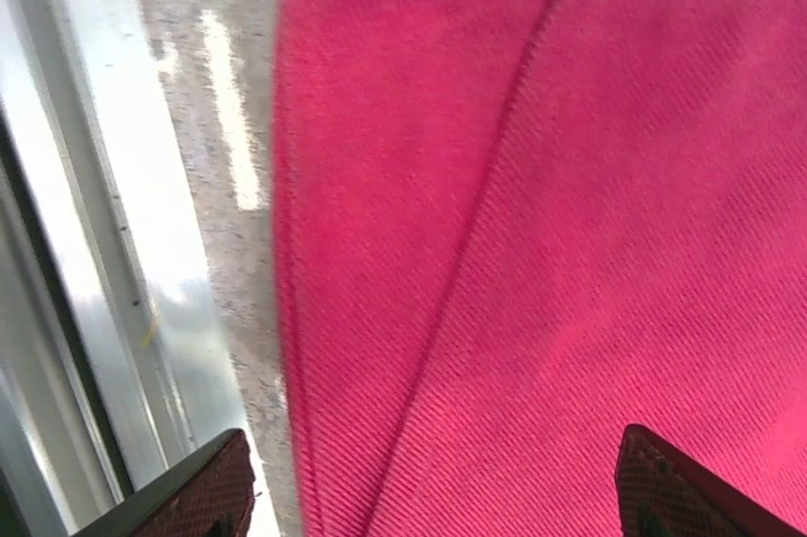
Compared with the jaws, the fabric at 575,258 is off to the right.
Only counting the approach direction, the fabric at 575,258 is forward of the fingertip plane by 3.7 cm.
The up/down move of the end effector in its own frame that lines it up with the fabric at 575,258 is 2.3 cm up.
